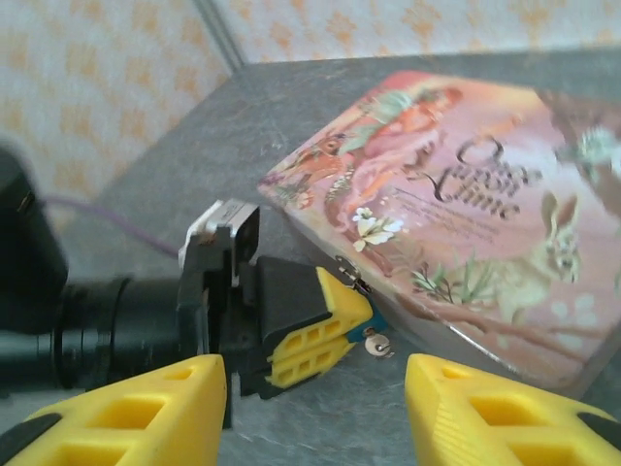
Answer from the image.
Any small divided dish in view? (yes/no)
no
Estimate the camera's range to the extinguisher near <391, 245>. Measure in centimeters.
I'd need a view that shows the extinguisher, and this one doesn't.
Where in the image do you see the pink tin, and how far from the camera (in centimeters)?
<467, 204>, 21.9 cm
